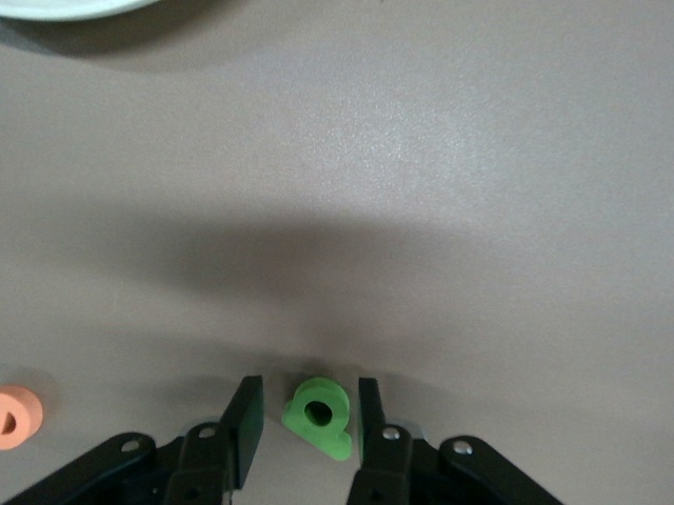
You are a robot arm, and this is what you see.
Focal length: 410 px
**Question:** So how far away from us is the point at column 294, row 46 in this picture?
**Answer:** approx. 15.5cm

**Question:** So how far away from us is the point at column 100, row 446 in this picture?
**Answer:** approx. 10.9cm

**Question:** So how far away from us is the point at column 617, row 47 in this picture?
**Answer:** approx. 15.2cm

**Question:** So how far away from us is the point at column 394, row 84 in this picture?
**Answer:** approx. 15.6cm

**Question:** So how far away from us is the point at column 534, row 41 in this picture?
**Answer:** approx. 15.2cm

